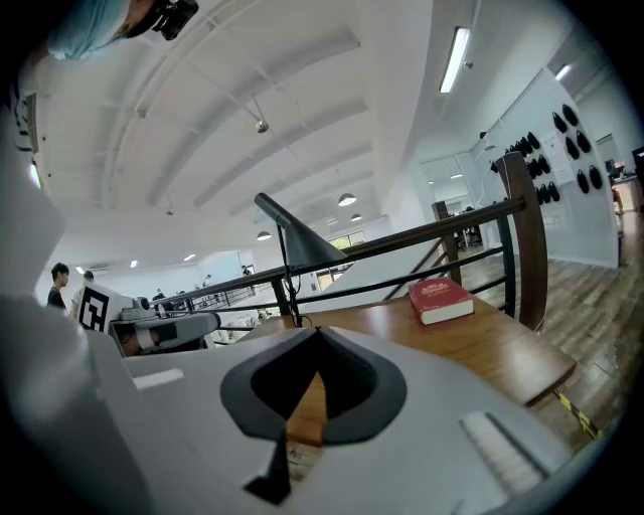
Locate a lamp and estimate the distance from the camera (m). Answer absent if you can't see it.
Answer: 298,243, 0.4 meters
